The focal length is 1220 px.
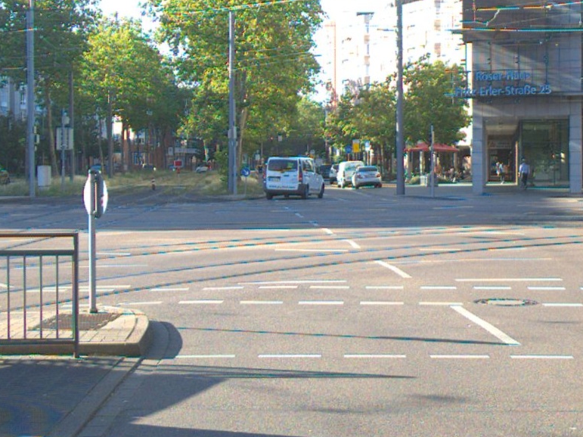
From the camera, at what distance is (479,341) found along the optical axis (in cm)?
1090

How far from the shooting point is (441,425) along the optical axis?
7.44 metres

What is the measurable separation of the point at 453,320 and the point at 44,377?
4.78 metres

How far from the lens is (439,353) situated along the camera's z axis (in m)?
10.3

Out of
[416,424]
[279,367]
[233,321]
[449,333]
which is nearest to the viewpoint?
[416,424]

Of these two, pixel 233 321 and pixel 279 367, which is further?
pixel 233 321

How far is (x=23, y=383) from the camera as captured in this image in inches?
345

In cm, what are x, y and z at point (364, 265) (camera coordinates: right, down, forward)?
(117, 72, 1956)

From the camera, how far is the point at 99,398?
27.1 ft

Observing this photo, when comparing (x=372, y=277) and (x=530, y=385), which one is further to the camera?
(x=372, y=277)

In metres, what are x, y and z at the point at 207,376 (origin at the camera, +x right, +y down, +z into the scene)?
(-0.62, 1.12, 9.17)

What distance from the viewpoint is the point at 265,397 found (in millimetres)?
8336

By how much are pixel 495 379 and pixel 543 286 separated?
6981 millimetres

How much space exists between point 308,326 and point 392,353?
187 cm

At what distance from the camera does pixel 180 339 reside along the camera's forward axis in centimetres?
1114

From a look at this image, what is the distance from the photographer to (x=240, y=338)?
11176 mm

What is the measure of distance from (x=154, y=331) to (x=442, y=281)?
20.7 ft

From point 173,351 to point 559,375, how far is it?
332 cm

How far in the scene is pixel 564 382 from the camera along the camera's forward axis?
29.1ft

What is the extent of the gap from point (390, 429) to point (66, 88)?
247 feet

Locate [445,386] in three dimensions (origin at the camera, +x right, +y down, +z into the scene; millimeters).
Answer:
(1096, 1137, 8653)

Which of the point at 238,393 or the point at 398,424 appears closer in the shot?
the point at 398,424

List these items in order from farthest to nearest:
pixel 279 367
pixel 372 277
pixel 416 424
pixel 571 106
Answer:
pixel 571 106, pixel 372 277, pixel 279 367, pixel 416 424
